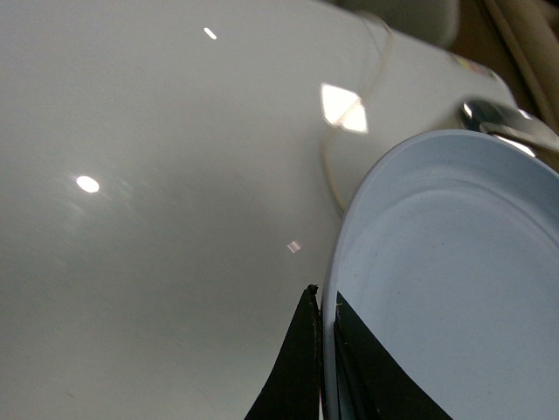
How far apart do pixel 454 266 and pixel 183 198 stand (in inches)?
10.76

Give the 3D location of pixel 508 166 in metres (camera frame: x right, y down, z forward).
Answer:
(0.111, -0.023, 0.168)

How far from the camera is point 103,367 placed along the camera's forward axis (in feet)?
0.890

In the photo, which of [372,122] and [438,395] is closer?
[438,395]

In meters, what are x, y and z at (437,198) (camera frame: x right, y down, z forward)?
(0.073, -0.008, 0.161)

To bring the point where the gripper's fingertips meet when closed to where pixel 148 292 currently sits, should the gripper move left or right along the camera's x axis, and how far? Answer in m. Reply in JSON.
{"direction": "left", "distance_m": 0.125}

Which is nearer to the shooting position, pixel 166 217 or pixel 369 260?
pixel 369 260

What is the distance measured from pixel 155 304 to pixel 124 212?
9.2 centimetres

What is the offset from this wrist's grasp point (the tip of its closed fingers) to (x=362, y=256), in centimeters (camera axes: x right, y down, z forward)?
(2.2, -0.6, 2.9)

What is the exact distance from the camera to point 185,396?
0.284 meters

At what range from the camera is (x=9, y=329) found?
0.849 feet

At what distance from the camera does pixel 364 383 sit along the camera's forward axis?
6.7 centimetres

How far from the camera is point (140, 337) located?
290 millimetres

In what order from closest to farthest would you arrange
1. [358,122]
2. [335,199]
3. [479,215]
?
1. [479,215]
2. [335,199]
3. [358,122]

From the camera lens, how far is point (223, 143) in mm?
408

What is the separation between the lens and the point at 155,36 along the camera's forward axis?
44.1 centimetres

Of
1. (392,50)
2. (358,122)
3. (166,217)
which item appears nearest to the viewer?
(166,217)

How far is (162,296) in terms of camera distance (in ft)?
1.015

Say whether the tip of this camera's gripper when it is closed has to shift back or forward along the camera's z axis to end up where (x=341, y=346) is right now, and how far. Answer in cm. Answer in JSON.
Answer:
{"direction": "back", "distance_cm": 2.5}

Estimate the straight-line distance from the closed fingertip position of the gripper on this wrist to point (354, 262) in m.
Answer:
0.031

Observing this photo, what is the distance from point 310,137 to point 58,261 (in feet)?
1.054

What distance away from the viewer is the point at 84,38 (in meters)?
0.397

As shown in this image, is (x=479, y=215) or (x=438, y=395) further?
(x=479, y=215)

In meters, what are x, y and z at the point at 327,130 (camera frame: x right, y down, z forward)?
(0.067, -0.117, 0.487)

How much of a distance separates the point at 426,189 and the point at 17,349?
0.299 metres

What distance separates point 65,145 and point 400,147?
1.073 ft

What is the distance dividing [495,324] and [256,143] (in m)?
0.335
